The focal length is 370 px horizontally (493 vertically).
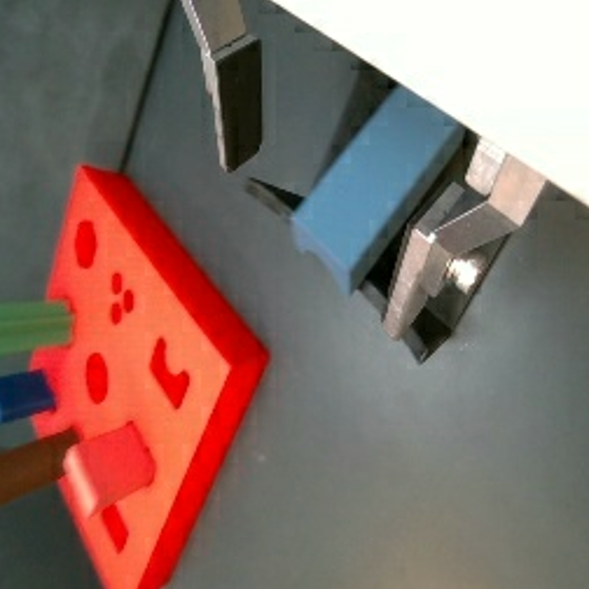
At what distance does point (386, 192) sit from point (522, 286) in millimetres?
92

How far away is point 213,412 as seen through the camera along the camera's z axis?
264mm

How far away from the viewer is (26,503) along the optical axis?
1.450ft

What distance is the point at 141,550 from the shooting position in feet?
1.008

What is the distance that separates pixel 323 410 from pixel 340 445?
0.022 metres

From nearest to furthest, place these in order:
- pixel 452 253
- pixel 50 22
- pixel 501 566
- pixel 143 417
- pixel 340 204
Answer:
pixel 452 253 < pixel 340 204 < pixel 501 566 < pixel 143 417 < pixel 50 22

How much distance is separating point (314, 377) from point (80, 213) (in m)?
0.252

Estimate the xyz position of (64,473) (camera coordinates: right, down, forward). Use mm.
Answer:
(-215, 125, 334)

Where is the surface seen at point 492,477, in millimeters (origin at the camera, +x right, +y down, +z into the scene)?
(117, 81, 216)

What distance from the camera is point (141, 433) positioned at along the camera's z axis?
303mm

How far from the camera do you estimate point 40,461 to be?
1.044ft

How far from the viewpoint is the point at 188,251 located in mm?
340

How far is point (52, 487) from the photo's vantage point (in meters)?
0.464

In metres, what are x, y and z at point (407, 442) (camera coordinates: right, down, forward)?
(0.074, 0.073, 0.241)

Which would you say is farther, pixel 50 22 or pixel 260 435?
pixel 50 22

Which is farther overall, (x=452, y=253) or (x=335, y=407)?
(x=335, y=407)

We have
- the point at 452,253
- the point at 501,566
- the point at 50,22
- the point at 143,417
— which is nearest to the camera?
the point at 452,253

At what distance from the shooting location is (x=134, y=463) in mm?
286

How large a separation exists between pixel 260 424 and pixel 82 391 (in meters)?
0.184

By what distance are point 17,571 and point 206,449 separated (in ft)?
0.988

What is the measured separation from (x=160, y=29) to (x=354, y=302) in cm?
27.0

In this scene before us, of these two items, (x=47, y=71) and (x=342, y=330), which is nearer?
(x=342, y=330)

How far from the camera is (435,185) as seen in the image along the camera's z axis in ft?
0.730
